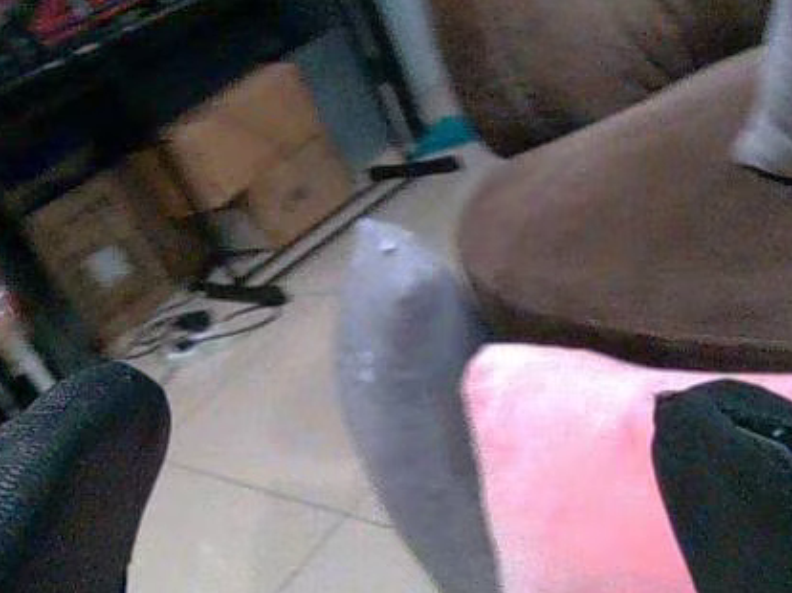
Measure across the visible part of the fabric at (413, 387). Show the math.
Actual span ≈ 35.7 cm
Endpoints: (402, 229), (427, 573)
Span in pixels = √((427 − 402)² + (573 − 229)²) = 345 px
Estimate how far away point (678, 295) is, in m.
0.50
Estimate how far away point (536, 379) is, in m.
0.53
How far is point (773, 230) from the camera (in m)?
0.48
